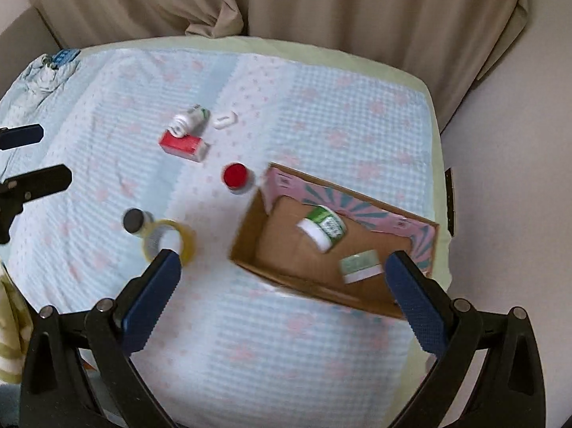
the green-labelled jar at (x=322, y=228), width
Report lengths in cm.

Something like 7 cm.

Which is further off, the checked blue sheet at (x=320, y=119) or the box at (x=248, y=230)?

The checked blue sheet sits farther back.

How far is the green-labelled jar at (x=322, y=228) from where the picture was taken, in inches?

15 in, roughly.

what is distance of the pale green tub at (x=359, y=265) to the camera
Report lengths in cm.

35 cm or so.

